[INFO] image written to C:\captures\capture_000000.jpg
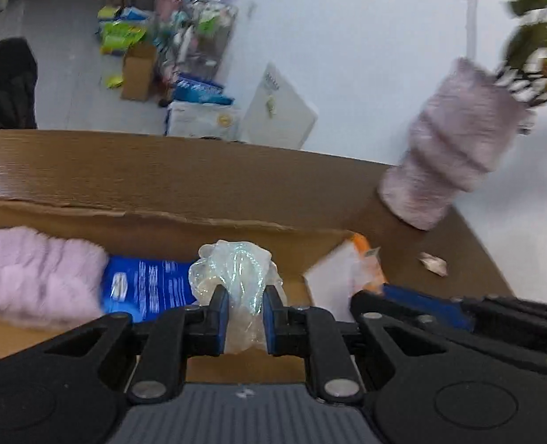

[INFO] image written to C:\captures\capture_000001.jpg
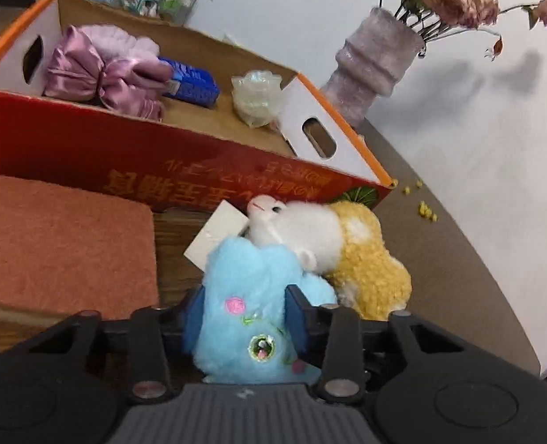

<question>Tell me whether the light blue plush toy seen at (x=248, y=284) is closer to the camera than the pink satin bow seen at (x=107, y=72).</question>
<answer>Yes.</answer>
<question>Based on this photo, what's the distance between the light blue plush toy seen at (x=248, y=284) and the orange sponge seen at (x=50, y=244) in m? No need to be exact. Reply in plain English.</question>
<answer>The 3D distance between the light blue plush toy seen at (x=248, y=284) and the orange sponge seen at (x=50, y=244) comes to 0.09 m.</answer>
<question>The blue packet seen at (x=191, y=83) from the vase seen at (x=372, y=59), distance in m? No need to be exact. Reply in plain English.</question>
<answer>A string stretched from the blue packet seen at (x=191, y=83) to the vase seen at (x=372, y=59) would measure 0.37 m.</answer>
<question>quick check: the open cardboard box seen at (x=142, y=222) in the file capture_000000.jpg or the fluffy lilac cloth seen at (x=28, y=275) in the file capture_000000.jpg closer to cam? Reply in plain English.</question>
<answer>Between the open cardboard box seen at (x=142, y=222) in the file capture_000000.jpg and the fluffy lilac cloth seen at (x=28, y=275) in the file capture_000000.jpg, the one more in the foreground is the fluffy lilac cloth.</answer>
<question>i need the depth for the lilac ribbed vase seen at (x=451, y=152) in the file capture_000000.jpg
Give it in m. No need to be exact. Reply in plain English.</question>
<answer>Relative to the camera, the lilac ribbed vase seen at (x=451, y=152) in the file capture_000000.jpg sits at a depth of 0.36 m.</answer>
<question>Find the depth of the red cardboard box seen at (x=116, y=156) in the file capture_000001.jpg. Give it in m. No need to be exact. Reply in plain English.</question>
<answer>Looking through the camera, the red cardboard box seen at (x=116, y=156) in the file capture_000001.jpg is about 0.16 m away.</answer>
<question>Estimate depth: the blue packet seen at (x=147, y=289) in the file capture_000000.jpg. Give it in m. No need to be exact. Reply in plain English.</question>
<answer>The distance between the lens and the blue packet seen at (x=147, y=289) in the file capture_000000.jpg is 0.20 m.</answer>
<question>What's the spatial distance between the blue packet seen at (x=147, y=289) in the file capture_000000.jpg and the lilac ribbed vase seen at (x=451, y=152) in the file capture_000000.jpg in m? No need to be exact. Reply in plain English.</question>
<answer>The Euclidean distance from the blue packet seen at (x=147, y=289) in the file capture_000000.jpg to the lilac ribbed vase seen at (x=451, y=152) in the file capture_000000.jpg measures 0.37 m.</answer>
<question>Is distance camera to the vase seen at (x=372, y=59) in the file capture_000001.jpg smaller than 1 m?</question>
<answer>Yes.</answer>
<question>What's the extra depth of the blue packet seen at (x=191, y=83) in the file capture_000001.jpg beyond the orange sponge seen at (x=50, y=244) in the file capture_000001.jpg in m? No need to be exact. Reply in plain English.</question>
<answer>The blue packet seen at (x=191, y=83) in the file capture_000001.jpg sits deeper in the scene than the orange sponge seen at (x=50, y=244) in the file capture_000001.jpg, by 0.19 m.</answer>
